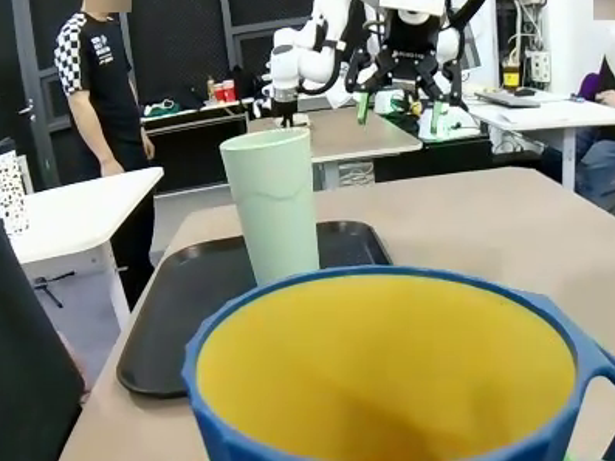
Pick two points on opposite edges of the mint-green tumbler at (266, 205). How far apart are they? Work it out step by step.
True span ~ 7.2 cm
Opposite edges: (238, 213), (312, 193)
Apparent span = sqrt((312 - 238)**2 + (213 - 193)**2) = 77 px
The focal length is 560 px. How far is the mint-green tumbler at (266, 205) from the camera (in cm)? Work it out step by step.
Distance from the camera = focal length * true span / apparent span = 560 * 7.2 / 77 = 52.4 cm
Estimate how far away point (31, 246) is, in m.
0.86
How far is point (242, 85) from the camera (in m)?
4.01
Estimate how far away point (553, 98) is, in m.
2.37
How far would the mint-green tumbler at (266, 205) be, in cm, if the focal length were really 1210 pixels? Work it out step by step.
Distance from the camera = focal length * true span / apparent span = 1210 * 7.2 / 77 = 113.1 cm
